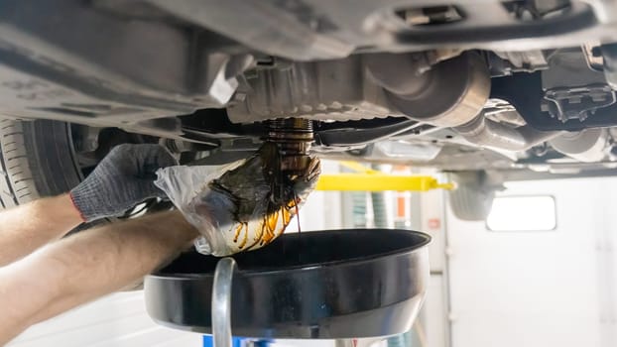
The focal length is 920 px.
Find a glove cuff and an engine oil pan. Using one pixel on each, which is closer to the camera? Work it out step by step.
Glove cuff: at (82, 205), depth ≈ 164.6 cm
Engine oil pan: at (304, 287), depth ≈ 145.4 cm
Comparison: 145.4 < 164.6
Closer to the camera: engine oil pan
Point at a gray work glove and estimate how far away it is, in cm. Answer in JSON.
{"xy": [121, 180], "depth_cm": 164.6}
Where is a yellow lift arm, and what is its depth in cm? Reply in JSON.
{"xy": [377, 180], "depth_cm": 313.9}
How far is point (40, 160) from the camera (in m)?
1.719
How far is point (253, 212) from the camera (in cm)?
171.3
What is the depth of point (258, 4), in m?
1.051
